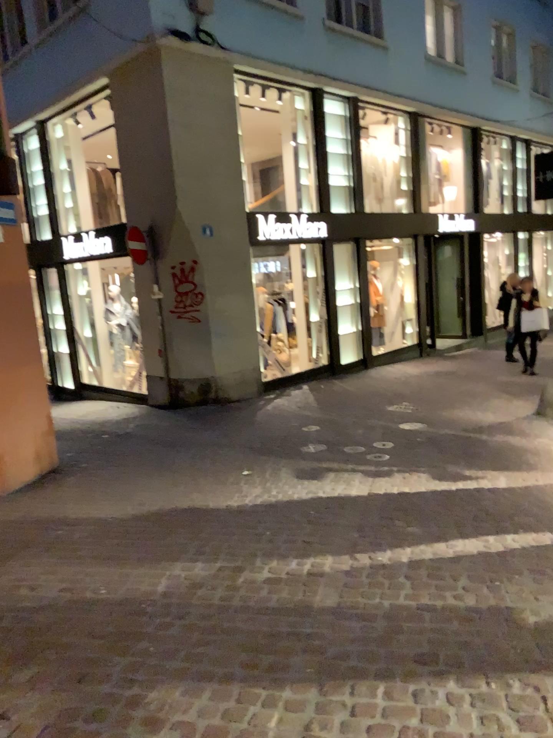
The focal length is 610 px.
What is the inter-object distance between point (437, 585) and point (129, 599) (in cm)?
156

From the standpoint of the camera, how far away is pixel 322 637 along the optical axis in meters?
2.65

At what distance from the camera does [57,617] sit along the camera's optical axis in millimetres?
2975

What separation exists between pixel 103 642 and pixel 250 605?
27.4 inches

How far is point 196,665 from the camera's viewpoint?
2500mm

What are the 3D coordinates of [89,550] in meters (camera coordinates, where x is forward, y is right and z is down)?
(3.77, -1.15, 1.17)

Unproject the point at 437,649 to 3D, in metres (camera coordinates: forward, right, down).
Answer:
(2.49, 0.66, 1.18)

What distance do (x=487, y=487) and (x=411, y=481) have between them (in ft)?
1.82

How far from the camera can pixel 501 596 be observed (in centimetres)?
286

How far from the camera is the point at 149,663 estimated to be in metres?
2.54

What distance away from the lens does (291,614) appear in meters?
2.86

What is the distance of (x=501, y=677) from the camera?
2271 mm

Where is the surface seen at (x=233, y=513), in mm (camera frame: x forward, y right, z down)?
(4312, -297, 1077)

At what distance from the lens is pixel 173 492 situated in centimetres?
480

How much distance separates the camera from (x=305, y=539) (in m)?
3.77
